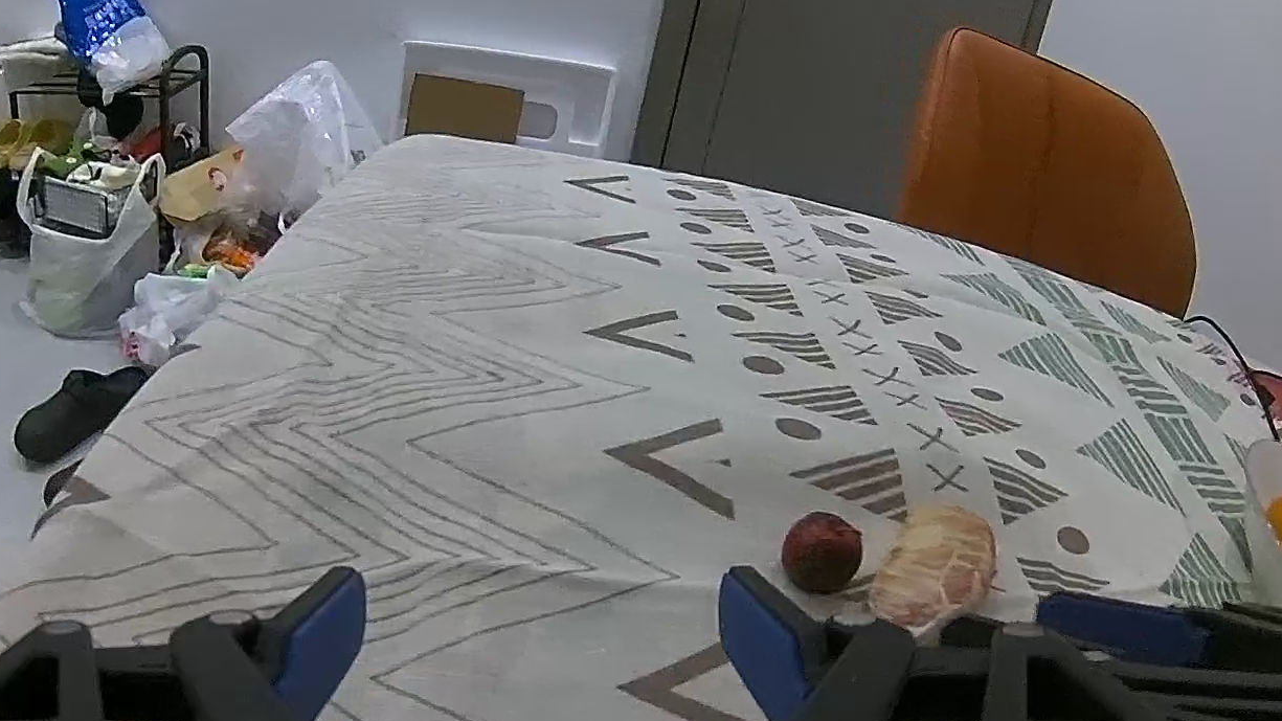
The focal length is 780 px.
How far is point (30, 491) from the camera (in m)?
1.076
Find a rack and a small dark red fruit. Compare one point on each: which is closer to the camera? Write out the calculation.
Rack: pixel (184, 72), depth: about 150.4 cm
Small dark red fruit: pixel (824, 549), depth: about 21.9 cm
Depths: 21.9 < 150.4
Closer to the camera: small dark red fruit
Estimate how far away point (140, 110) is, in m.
1.497
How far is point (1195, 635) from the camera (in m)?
0.148
